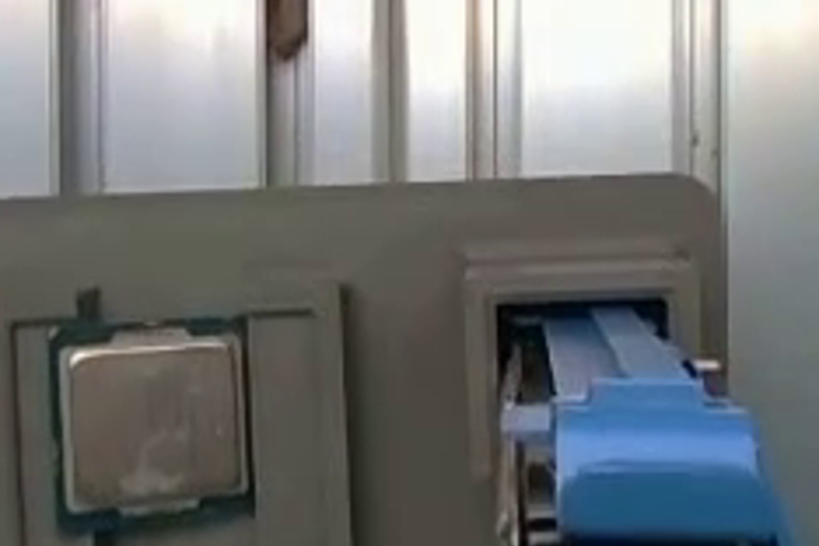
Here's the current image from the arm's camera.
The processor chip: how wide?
1.3 in
